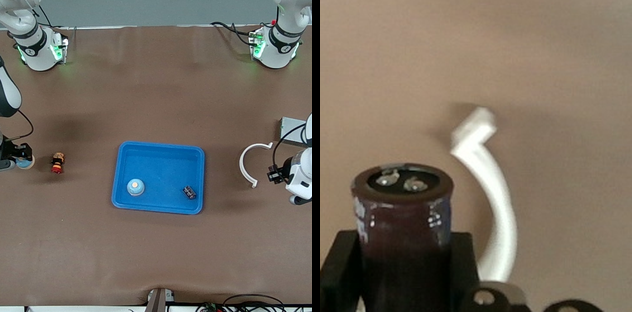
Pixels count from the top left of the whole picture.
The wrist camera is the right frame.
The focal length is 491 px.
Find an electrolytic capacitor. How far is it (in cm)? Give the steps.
Pixel: (402, 260)
Edge pixels: (363, 275), (449, 275)
Size in the image = 449 − 363 = 86 px
Physical size ≈ 2.4 cm
Depth = focal length × physical size ÷ size in the image = 491 × 2.4 ÷ 86 = 13.7 cm
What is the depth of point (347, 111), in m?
0.292
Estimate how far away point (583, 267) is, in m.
0.326
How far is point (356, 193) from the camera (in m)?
0.134
